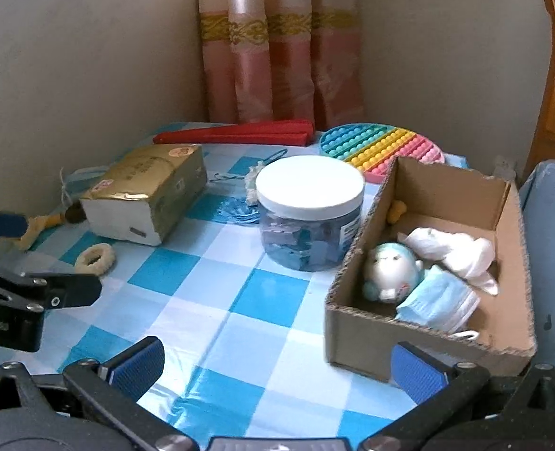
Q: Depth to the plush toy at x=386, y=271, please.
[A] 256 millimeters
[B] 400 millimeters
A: A
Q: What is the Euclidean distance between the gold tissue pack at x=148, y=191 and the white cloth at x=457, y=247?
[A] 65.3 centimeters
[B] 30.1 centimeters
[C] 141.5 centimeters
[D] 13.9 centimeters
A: B
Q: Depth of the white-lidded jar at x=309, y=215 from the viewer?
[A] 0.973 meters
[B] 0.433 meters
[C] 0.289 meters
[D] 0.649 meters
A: C
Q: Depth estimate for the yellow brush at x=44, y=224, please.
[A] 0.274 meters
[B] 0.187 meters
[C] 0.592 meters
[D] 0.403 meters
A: D
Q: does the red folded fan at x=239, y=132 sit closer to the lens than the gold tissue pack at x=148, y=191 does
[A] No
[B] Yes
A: A
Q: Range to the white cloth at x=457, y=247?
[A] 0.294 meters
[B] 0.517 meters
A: A
